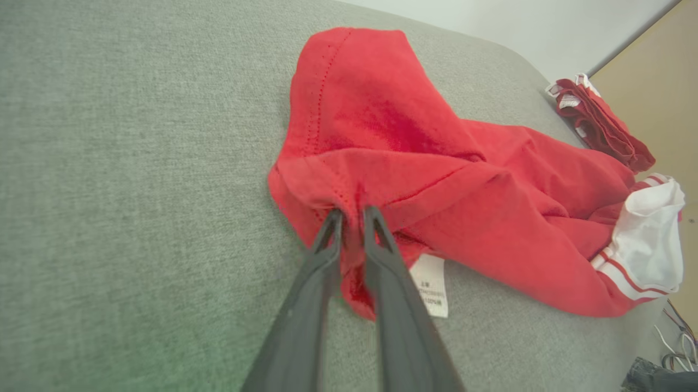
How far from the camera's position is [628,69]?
0.877 m

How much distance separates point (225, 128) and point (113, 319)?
0.317 ft

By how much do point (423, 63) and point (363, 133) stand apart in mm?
189

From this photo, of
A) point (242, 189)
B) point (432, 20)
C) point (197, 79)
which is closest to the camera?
point (242, 189)

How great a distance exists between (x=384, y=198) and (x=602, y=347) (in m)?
0.223

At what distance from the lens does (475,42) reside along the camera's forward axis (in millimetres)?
418

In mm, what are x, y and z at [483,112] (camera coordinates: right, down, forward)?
(137, -96, 267)

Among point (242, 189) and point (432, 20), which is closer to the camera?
point (242, 189)

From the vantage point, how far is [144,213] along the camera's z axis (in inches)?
4.11

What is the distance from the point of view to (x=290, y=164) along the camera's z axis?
0.124m

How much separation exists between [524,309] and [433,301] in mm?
76

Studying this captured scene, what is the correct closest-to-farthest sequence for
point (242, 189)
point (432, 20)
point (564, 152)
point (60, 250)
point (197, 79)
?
point (60, 250) < point (242, 189) < point (197, 79) < point (564, 152) < point (432, 20)

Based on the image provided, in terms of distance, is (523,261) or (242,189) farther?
(523,261)

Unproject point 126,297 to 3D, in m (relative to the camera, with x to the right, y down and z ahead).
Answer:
(-0.079, 0.033, 0.090)

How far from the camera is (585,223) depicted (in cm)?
20.5

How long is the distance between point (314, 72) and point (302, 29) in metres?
0.119

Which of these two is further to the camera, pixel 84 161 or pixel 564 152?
pixel 564 152

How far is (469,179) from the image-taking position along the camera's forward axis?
117 mm

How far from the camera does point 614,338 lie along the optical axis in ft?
0.660

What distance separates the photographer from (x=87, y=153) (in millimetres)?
106

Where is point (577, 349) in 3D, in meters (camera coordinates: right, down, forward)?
(0.159, 0.101, 0.176)

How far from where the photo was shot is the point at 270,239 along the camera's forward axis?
0.395 feet

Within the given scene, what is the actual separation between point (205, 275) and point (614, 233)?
292mm
